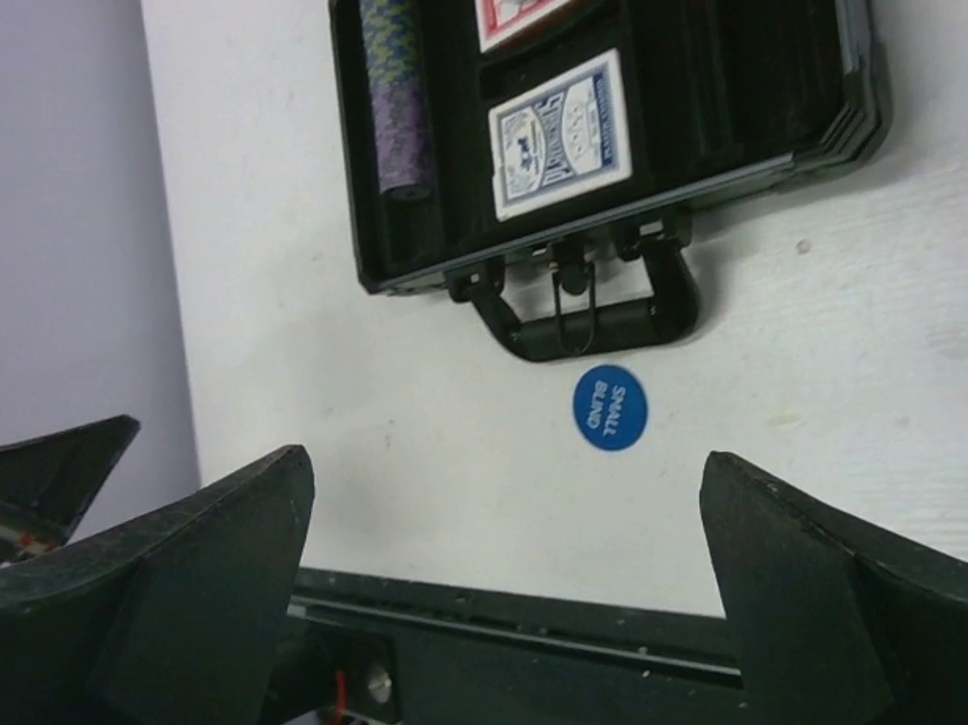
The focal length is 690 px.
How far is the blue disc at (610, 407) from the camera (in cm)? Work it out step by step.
Physical size ≈ 4.8 cm
Edge pixels: (610, 365), (610, 450)
Size in the image = 450 - 365 = 85 px
Depth = focal length · physical size / size in the image = 690 · 4.8 / 85 = 39.0 cm
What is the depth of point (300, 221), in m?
0.596
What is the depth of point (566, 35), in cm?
36.3
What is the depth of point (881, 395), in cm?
29.1
